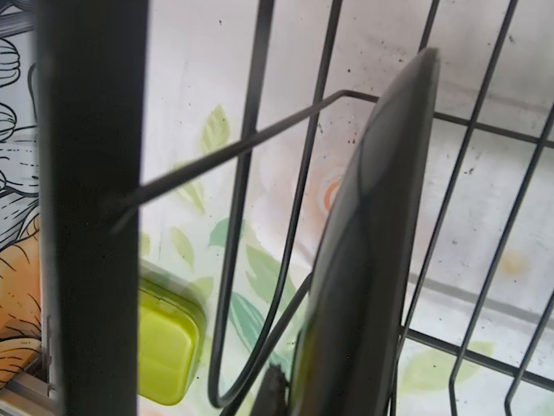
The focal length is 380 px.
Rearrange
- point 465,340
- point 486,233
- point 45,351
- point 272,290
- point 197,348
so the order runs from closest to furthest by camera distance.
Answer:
point 486,233 → point 465,340 → point 272,290 → point 197,348 → point 45,351

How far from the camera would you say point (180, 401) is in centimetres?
27.2

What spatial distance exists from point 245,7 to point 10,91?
0.200 meters

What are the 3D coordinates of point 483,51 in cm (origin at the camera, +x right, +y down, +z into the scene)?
(8.7, -6.2, 15.1)

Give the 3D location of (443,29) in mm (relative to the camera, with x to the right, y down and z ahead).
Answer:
(71, -71, 153)

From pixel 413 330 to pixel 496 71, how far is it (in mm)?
131

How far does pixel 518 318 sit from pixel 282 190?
0.133 metres

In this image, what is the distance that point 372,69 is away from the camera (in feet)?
0.554

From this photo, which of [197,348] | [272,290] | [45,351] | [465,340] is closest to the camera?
[465,340]

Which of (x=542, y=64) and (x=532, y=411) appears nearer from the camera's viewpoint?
(x=542, y=64)

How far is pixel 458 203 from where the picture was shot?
0.585ft

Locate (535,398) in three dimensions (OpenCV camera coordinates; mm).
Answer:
(136, 92, 203)

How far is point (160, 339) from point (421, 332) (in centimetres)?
15.6

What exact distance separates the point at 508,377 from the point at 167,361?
0.198 metres

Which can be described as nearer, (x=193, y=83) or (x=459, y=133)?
(x=459, y=133)

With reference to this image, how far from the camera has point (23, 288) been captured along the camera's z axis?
1.183ft

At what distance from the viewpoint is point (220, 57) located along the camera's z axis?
192 millimetres

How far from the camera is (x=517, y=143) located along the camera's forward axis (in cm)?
16.0

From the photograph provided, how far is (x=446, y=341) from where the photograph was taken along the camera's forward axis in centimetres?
20.8

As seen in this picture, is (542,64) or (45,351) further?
(45,351)

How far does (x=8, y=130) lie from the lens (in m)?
0.290

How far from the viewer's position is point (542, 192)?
164 mm

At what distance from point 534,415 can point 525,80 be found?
16.6cm
